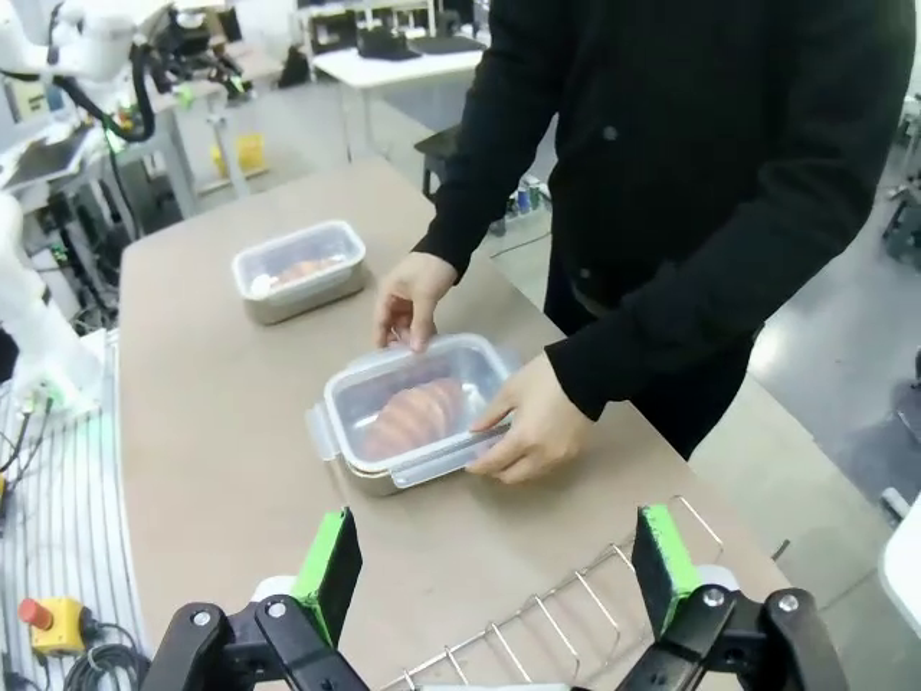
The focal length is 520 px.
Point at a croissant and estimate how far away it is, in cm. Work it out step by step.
Location: (418, 418)
Edge pixels: (367, 433), (462, 401)
Size in pixels = sqrt((462 - 367)^2 + (433 - 401)^2) = 100 px
True size: about 10.9 cm
Depth = focal length * true size / size in pixels = 520 * 10.9 / 100 = 56.7 cm
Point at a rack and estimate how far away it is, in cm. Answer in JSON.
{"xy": [491, 647], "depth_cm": 41.1}
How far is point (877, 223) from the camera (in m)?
2.408
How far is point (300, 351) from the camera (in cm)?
67.9
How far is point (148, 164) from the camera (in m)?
2.589
